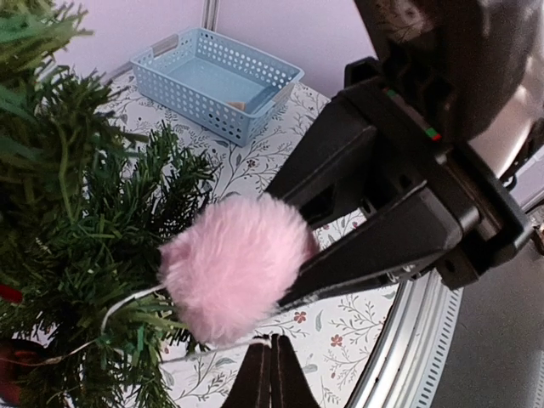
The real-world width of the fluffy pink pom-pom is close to 5.2 centimetres.
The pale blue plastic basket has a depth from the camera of 60.9 centimetres.
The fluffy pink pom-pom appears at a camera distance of 8.4 centimetres.
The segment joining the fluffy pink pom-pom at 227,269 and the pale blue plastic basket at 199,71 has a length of 63.0 centimetres.
